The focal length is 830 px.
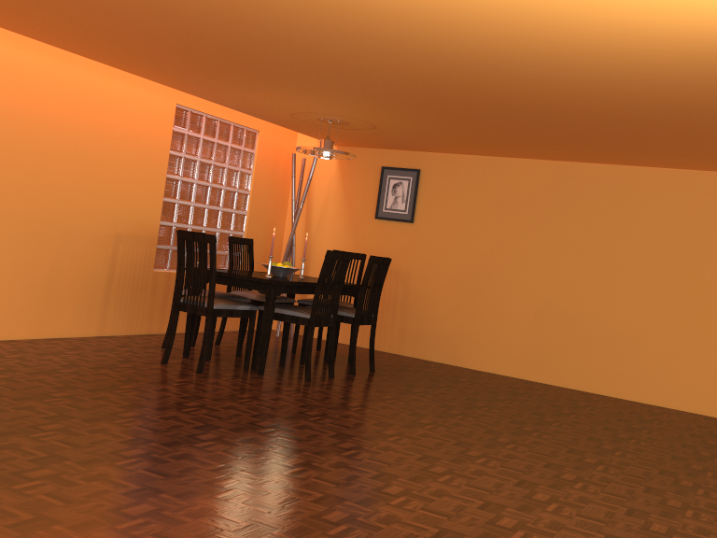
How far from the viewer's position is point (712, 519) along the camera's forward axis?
10.4ft

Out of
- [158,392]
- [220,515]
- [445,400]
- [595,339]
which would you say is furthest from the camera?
[595,339]

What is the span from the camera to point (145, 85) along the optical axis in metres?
5.74

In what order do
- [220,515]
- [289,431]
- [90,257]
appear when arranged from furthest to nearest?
[90,257], [289,431], [220,515]

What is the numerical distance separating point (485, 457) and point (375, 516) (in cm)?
115

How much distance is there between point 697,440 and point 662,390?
1201 mm

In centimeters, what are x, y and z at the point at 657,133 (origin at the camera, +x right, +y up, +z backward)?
(171, 78, -472)

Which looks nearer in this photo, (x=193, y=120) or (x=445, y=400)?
(x=445, y=400)

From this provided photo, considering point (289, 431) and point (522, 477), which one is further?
point (289, 431)

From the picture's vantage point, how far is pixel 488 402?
5.17m

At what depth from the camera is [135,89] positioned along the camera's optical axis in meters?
5.67

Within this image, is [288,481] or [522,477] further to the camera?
[522,477]

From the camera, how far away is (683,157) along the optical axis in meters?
5.45

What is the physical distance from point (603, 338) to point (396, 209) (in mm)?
1989

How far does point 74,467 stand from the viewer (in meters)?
2.72

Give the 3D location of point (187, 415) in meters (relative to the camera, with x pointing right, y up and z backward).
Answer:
(-0.76, -0.65, -3.69)

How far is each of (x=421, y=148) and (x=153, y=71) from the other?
258cm

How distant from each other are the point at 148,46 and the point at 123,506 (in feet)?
8.40

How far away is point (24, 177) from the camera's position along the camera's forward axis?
4.97 m

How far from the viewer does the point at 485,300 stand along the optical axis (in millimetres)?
6633

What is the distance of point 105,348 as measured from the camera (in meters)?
5.20

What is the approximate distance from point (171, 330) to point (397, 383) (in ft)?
4.90

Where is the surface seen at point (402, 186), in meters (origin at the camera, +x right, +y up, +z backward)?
(0.38, 0.70, -6.99)
